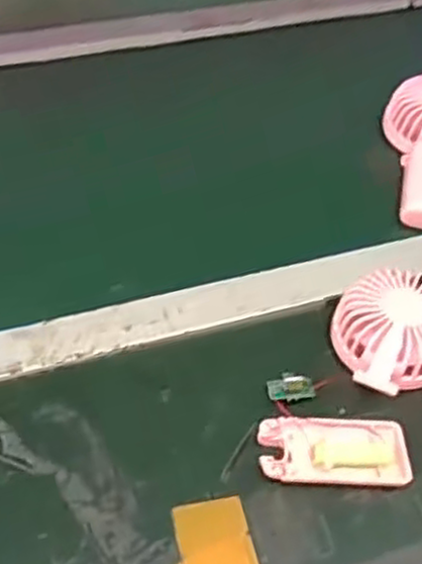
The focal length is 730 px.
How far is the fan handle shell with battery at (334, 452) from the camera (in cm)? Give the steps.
Endpoints: (258, 460), (412, 466)
Physical size ≈ 10.2 cm
Size in the image = √((412 − 258)² + (466 − 460)²) = 154 px
Depth = focal length × physical size ÷ size in the image = 730 × 10.2 ÷ 154 = 48.4 cm
